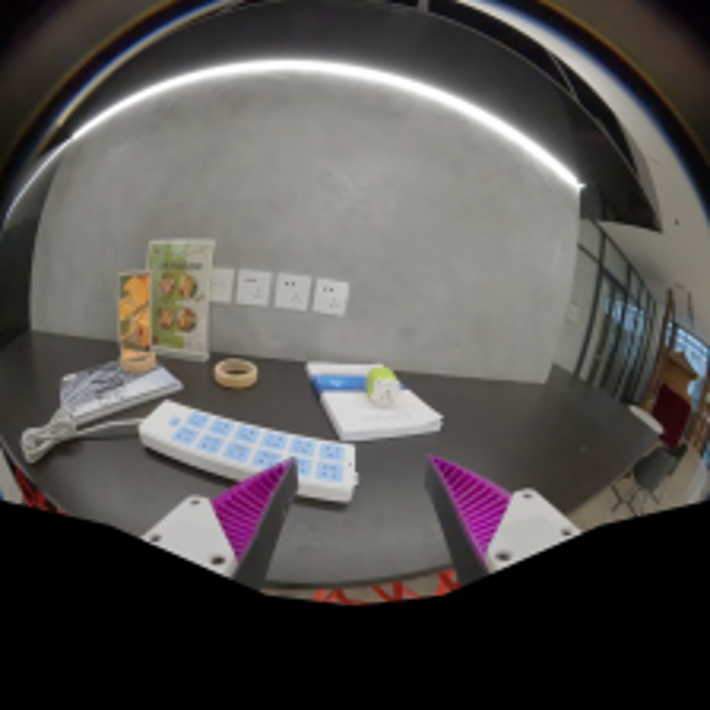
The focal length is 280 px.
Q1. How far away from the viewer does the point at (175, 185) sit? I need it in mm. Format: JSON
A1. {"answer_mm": 527}

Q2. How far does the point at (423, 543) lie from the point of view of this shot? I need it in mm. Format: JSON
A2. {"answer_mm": 275}

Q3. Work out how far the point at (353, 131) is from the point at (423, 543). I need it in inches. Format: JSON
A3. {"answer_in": 35.3}

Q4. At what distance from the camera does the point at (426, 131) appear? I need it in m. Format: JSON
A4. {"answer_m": 0.597}

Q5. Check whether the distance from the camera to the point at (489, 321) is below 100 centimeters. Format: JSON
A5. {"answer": true}

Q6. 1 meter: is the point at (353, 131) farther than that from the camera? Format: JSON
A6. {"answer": false}

